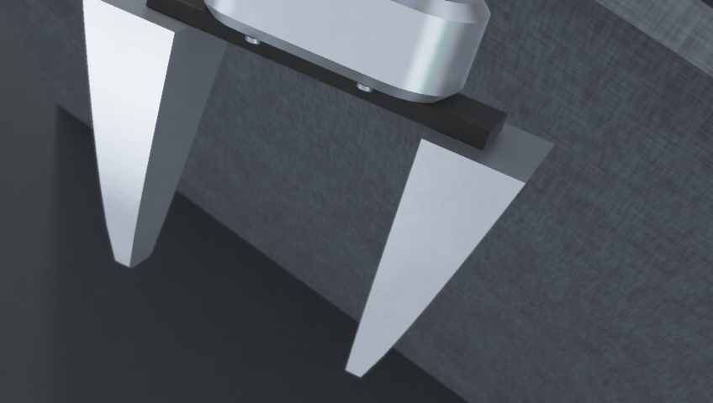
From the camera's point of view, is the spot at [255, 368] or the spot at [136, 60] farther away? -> the spot at [255, 368]
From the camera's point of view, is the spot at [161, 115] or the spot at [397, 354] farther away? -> the spot at [397, 354]
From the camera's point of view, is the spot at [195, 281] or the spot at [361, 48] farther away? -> the spot at [195, 281]
